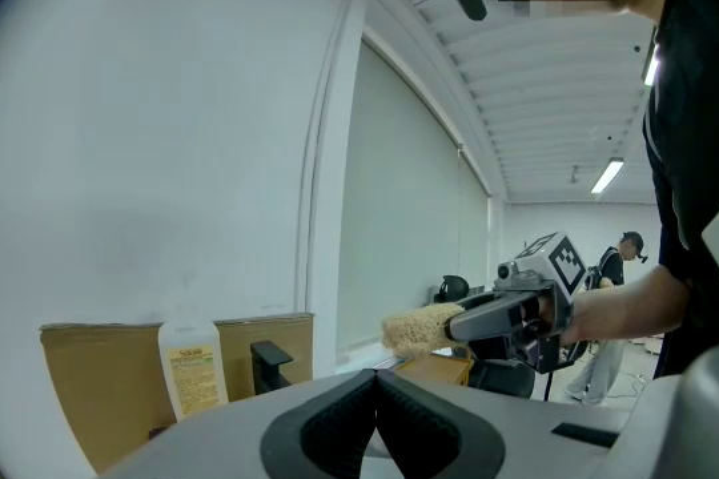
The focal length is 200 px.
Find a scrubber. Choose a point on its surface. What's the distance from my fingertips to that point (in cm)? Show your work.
Where the fingertips would meet: at (387, 362), depth ≈ 11.0 cm
Scrubber: at (417, 327), depth ≈ 18.8 cm
Ahead = object depth - fingertip depth = 18.8 - 11.0 = 7.8 cm
Right of the fingertips ≈ 3.4 cm
Down from the fingertips ≈ 0.3 cm
Distance = √(ahead² + right² + down²) = √(7.8² + 3.4² + 0.3²) = 8.5 cm
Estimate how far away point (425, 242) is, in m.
1.46
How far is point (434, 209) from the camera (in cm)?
157.6
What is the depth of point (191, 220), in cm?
31.6
